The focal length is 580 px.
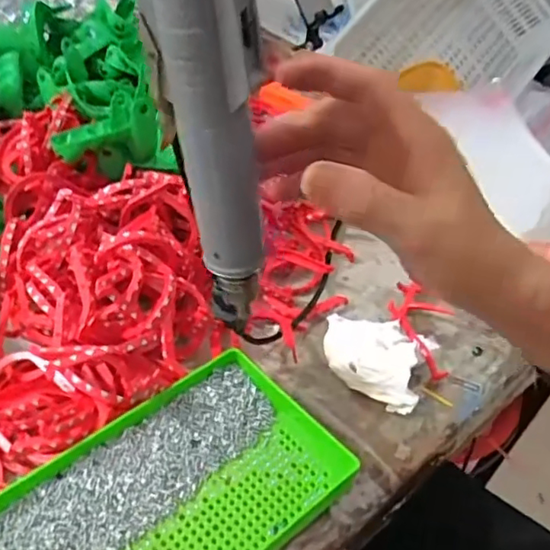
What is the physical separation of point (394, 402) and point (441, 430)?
0.148 feet

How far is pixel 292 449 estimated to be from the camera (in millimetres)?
446

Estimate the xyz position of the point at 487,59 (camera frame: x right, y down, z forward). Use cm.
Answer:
(62.2, -62.6, 180.5)

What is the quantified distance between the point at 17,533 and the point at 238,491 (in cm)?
15.6

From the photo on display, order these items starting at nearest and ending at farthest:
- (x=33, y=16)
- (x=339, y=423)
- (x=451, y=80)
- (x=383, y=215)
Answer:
(x=383, y=215)
(x=339, y=423)
(x=33, y=16)
(x=451, y=80)

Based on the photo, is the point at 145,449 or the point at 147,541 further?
the point at 145,449

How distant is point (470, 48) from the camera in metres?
1.83

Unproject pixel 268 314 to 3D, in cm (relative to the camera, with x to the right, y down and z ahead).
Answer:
(-0.7, 4.0, 56.0)

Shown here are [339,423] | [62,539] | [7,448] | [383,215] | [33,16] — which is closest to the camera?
[383,215]

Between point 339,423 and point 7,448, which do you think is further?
point 339,423

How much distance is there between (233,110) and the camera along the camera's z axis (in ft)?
0.82

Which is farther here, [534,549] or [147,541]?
[534,549]

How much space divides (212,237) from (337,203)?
0.240ft

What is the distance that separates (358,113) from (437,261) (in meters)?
0.08

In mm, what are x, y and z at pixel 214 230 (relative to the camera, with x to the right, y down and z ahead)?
(-31, -21, 291)

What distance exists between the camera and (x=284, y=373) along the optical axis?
519mm

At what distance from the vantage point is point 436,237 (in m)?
0.26

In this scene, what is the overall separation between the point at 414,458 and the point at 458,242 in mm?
259

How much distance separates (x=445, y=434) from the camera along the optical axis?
0.48m

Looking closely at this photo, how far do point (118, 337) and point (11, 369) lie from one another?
0.302 ft

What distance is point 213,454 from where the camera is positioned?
43.2 centimetres

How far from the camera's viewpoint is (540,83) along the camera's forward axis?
1699 mm

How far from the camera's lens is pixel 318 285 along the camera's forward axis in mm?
603
